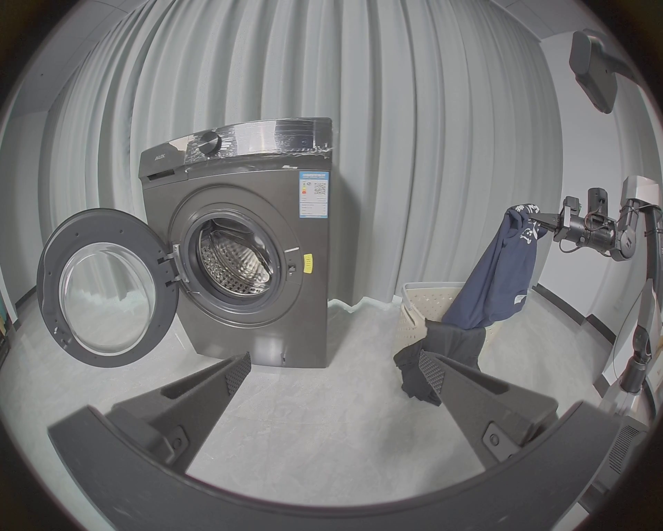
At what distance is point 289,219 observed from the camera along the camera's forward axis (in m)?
0.441

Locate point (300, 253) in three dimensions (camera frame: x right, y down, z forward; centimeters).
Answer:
(-8.3, -3.0, 48.3)

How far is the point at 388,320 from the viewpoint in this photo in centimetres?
101.0

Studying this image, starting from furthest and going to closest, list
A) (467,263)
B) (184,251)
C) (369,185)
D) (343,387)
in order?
(467,263), (369,185), (343,387), (184,251)

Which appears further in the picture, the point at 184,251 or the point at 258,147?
the point at 184,251

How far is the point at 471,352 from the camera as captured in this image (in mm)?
455

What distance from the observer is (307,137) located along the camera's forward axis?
35.6 centimetres

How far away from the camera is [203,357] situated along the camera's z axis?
2.221ft

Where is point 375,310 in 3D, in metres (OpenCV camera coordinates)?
(0.282, 0.292, 1.104)

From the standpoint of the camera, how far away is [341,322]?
3.268 ft

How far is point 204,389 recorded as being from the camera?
0.054 m

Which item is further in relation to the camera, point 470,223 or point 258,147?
point 470,223

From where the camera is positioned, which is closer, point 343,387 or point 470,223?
point 343,387

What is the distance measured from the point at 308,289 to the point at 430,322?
1.209 ft

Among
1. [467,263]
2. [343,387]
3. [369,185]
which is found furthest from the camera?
[467,263]

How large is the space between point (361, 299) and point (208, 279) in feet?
2.923

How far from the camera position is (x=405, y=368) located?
523mm

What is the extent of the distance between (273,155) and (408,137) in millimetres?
772

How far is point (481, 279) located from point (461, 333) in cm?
17.3

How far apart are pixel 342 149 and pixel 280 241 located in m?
0.672

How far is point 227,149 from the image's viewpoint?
354 millimetres

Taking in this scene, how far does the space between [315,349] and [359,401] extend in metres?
0.268

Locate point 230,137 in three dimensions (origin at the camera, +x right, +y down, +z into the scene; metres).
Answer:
(-0.247, -0.312, 0.347)
